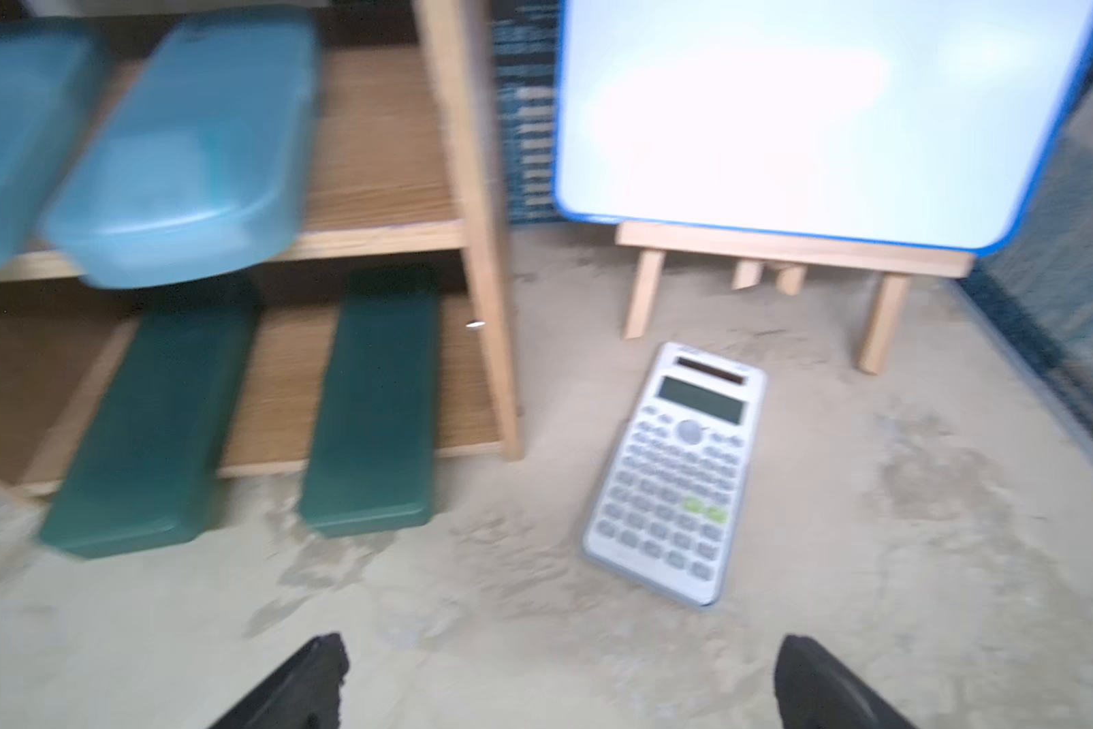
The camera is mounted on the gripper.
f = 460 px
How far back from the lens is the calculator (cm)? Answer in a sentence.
Relative to the camera, the calculator sits at a depth of 29.4 centimeters.
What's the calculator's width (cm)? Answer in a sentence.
A gripper closing on the calculator needs an opening of about 8.5 centimeters.
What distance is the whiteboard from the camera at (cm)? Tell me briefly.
The whiteboard appears at a camera distance of 28.7 centimeters.
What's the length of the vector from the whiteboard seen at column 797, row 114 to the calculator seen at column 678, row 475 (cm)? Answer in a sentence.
The Euclidean distance from the whiteboard to the calculator measures 22.4 centimeters.
